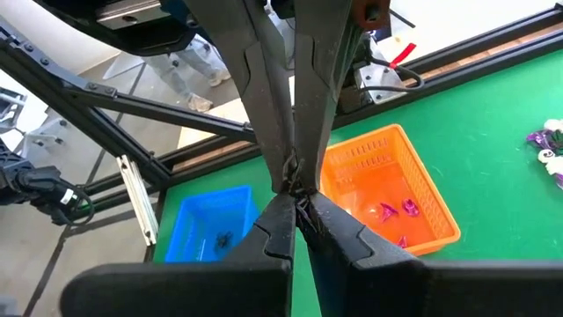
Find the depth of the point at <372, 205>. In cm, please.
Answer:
35.4 cm
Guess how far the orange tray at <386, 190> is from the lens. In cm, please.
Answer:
35.9 cm
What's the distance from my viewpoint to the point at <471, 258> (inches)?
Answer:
11.1 in
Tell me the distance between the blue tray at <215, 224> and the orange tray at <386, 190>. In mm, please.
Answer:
246 mm
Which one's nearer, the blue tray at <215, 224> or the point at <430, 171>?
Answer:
The point at <430, 171>
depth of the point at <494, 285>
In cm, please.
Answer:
3.5 cm
